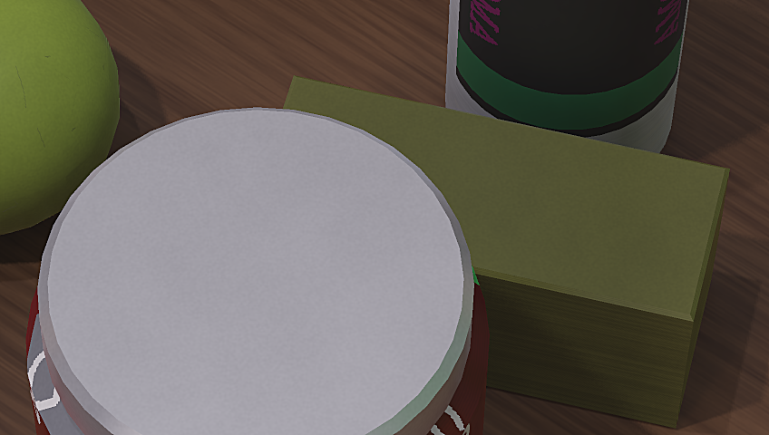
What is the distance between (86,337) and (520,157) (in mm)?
148

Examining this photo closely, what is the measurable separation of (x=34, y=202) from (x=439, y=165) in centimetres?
9.1

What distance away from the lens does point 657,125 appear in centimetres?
78.7

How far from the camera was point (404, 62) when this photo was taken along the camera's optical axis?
0.82 metres

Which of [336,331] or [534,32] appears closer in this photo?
[336,331]

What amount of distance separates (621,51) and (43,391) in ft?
0.55

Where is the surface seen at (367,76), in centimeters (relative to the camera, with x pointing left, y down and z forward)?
(0.4, -3.3, 81.8)

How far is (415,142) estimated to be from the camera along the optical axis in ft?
2.46

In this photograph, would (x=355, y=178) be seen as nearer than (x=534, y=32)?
Yes

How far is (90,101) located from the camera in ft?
2.50

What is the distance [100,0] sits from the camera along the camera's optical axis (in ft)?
2.72

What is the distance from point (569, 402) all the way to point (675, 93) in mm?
78

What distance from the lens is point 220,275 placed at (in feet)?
2.10

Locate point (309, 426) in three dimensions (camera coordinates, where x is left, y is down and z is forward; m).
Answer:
(0.013, 0.038, 0.622)

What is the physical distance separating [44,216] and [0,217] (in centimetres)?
1.3

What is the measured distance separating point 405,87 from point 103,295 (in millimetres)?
194

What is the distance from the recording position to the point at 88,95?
76.1cm

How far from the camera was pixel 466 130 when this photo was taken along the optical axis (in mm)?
752

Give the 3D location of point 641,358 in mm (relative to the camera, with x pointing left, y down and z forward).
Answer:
(-55, 30, 745)

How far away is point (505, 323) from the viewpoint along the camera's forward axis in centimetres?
74.7
